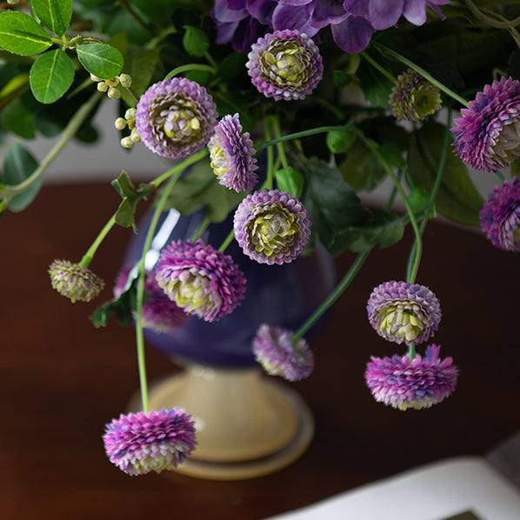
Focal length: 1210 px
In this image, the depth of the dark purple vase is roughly eighty-five centimetres.
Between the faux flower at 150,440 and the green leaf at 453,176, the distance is twenty-four centimetres.
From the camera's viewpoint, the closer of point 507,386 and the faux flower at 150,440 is the faux flower at 150,440.
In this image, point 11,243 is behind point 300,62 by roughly sixty centimetres.
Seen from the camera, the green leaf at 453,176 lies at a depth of seventy-two centimetres.
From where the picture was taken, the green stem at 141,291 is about sixty-eight centimetres away.
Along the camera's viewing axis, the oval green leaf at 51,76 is sixty centimetres out.
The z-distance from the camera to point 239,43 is sixty-seven centimetres.
